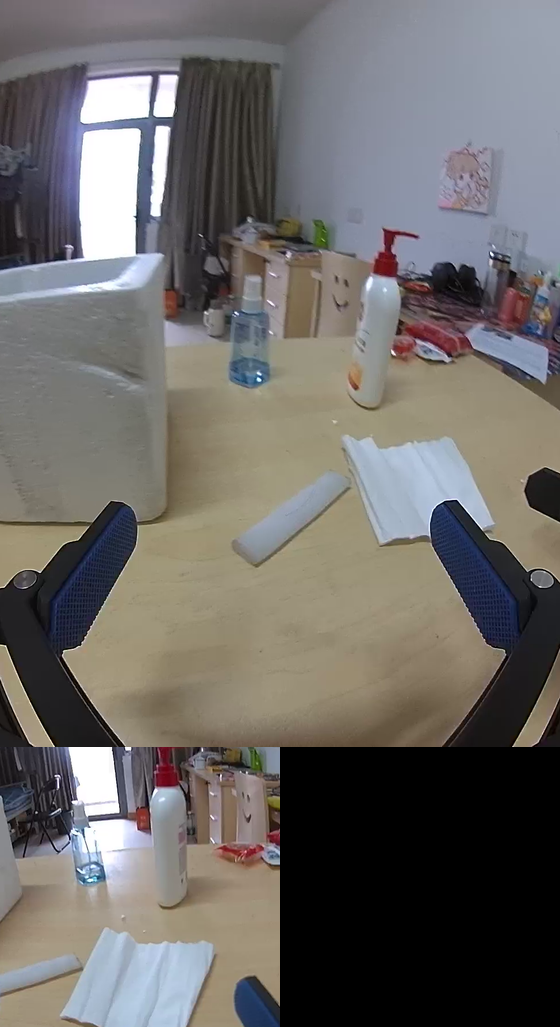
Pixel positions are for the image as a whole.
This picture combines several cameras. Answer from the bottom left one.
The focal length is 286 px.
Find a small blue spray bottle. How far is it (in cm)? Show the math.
Pixel: (87, 854)
Edges: (72, 800), (93, 884)
Apparent span = sqrt((93 - 72)^2 + (884 - 800)^2) = 87 px
True span: about 13.1 cm
Distance = focal length * true span / apparent span = 286 * 13.1 / 87 = 43.1 cm
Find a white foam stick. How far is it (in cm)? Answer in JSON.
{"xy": [39, 973], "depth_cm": 26.3}
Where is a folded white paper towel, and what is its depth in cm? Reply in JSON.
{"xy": [143, 990], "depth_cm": 23.2}
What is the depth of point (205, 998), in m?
0.221
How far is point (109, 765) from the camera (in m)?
3.492
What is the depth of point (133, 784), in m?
3.413
